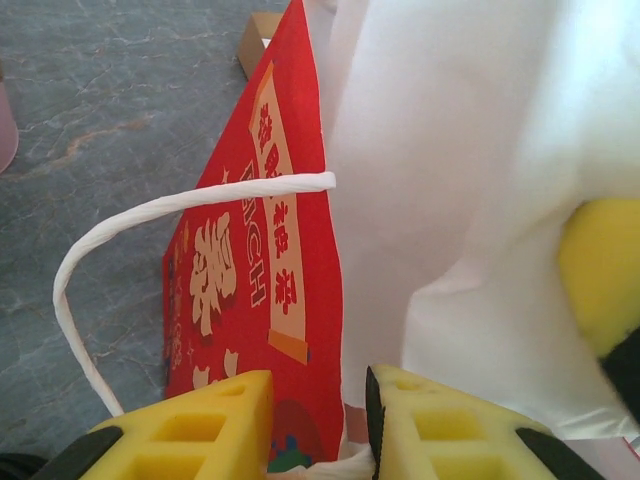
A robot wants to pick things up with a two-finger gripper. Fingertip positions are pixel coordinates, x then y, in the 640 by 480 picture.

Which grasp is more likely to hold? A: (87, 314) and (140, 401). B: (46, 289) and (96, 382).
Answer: B

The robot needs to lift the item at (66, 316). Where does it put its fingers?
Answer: [[26, 348], [109, 308]]

